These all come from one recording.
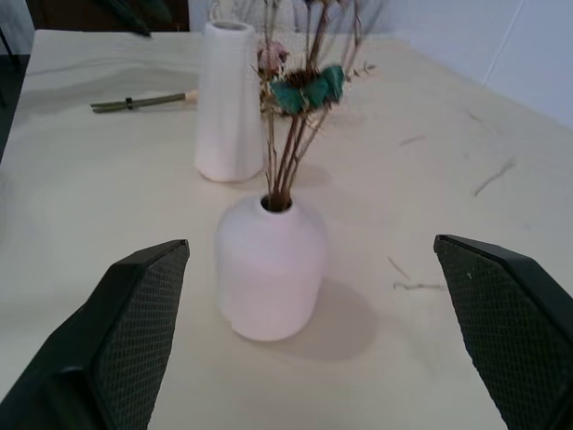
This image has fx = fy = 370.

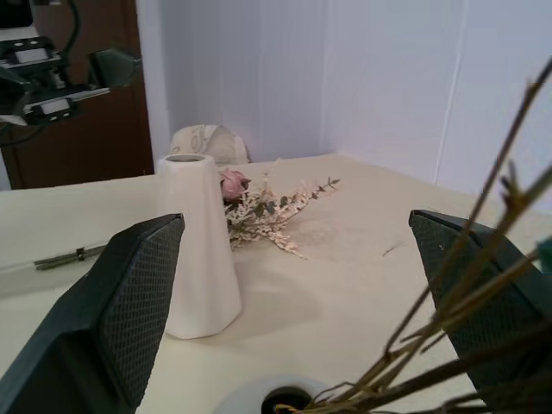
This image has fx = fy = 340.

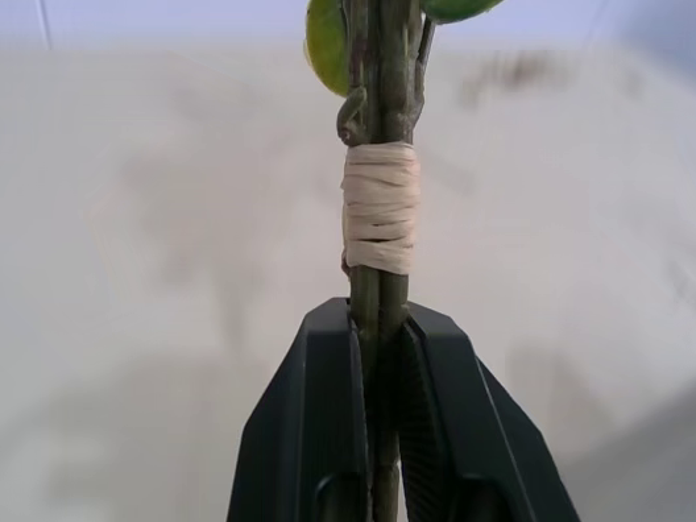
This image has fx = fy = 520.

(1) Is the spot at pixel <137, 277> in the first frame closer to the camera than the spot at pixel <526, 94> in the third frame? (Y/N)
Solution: Y
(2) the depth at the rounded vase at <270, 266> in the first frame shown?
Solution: about 21.6 cm
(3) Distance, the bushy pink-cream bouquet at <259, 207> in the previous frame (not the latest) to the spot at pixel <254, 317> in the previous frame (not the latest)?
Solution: about 16.1 cm
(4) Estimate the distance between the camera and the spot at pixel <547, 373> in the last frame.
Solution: about 29.2 cm
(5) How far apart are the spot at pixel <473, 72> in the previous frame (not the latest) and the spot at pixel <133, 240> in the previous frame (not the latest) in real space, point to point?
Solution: about 75.5 cm
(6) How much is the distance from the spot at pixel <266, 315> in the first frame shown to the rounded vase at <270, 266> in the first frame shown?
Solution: about 3.9 cm
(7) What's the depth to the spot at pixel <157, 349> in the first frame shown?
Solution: about 7.9 cm
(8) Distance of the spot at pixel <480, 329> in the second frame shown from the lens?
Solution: about 7.1 cm
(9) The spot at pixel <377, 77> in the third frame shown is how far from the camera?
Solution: about 8.3 cm
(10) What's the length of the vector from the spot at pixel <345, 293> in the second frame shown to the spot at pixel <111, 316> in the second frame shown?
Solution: about 32.5 cm
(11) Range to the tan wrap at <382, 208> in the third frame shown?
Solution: about 8.5 cm
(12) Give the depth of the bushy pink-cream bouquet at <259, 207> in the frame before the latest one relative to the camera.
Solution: about 44.3 cm
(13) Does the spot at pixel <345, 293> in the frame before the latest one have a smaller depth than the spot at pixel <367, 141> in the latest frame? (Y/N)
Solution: N
